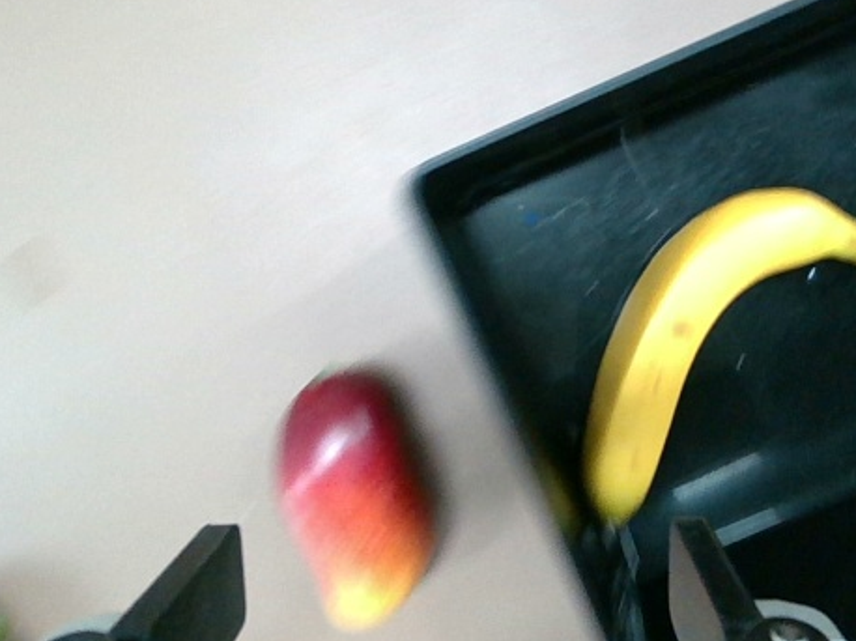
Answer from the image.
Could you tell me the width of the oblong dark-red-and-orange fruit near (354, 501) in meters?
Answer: 0.07 meters
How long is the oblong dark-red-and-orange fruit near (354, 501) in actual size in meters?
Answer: 0.11 meters
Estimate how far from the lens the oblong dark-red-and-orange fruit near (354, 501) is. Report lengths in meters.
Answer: 0.32 meters
